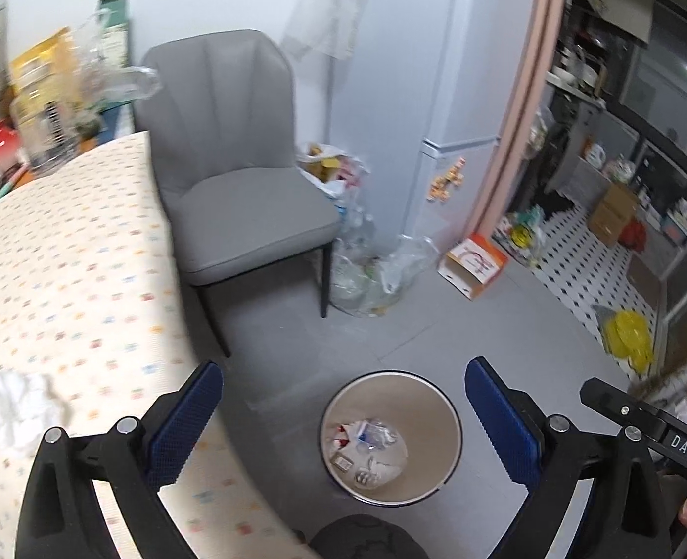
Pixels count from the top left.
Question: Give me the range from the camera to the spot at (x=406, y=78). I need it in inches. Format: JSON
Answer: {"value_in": 29.5}

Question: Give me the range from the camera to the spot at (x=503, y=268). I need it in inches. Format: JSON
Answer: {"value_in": 53.5}

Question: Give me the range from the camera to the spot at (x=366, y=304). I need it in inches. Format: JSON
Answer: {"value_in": 41.8}

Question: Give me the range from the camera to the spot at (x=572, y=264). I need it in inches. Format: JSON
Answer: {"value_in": 58.0}

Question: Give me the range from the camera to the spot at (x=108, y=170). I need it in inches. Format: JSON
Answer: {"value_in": 12.7}

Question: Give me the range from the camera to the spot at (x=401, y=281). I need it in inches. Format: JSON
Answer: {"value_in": 38.4}

